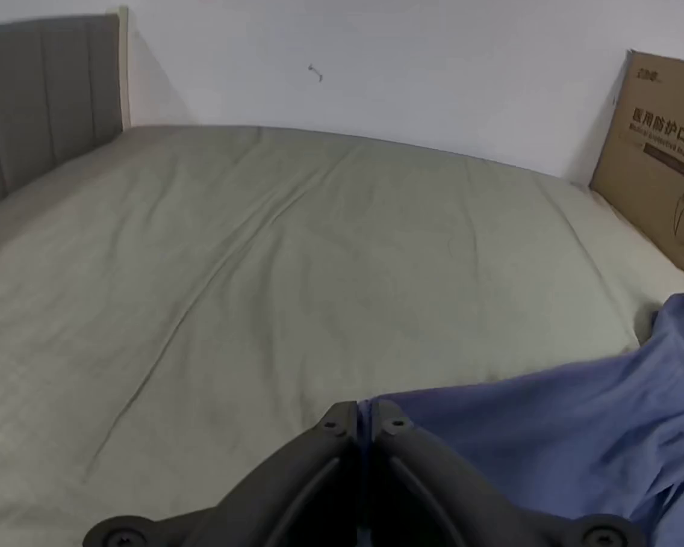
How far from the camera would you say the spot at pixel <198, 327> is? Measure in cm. 28.1
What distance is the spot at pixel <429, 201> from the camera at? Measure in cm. 56.5
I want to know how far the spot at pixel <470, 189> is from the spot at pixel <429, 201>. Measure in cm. 14.4
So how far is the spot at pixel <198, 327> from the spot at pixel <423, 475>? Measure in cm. 25.6
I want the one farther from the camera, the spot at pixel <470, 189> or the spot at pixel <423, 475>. spot at pixel <470, 189>
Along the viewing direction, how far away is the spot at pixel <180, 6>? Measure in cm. 69.1
